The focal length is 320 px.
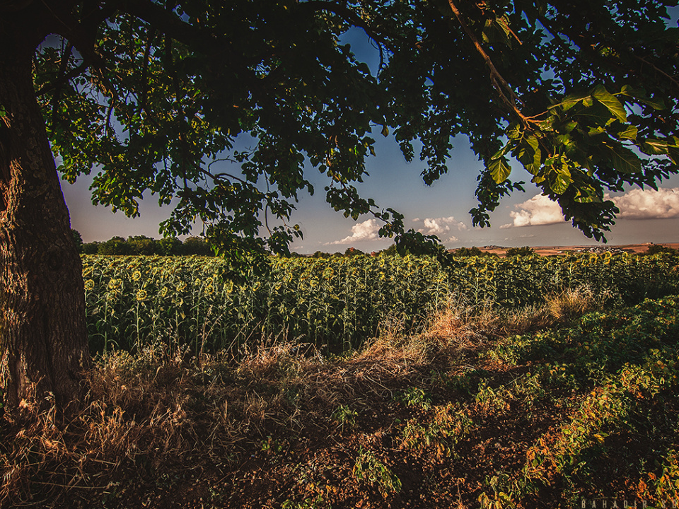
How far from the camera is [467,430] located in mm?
2415

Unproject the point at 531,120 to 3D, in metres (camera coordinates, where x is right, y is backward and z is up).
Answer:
(0.82, -1.41, 0.58)

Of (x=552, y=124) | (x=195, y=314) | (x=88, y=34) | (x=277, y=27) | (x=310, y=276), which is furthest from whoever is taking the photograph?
(x=310, y=276)

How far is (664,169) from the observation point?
2.31 m

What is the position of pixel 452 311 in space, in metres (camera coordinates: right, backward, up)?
(1.98, -5.81, -1.00)

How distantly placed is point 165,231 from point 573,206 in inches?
155

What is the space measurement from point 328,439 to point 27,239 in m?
2.64

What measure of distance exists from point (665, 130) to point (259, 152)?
2.93 metres

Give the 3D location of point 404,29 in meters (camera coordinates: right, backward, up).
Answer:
(0.65, -3.23, 2.25)

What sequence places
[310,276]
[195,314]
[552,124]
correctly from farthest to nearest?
[310,276] → [195,314] → [552,124]

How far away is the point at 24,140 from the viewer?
2257 mm

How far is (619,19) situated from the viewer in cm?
226

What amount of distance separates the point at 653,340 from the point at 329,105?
4.34 metres

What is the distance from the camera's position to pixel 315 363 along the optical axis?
12.1 ft

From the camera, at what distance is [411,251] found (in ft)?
9.46

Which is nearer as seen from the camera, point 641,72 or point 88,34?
point 641,72

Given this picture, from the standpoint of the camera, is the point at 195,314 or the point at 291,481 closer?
the point at 291,481

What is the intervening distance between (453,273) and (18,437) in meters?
6.98

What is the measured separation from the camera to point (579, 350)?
364 cm

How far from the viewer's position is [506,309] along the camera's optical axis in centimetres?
665

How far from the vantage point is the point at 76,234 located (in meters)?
3.32

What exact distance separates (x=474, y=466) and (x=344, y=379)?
132 centimetres

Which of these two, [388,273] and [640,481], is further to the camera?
[388,273]
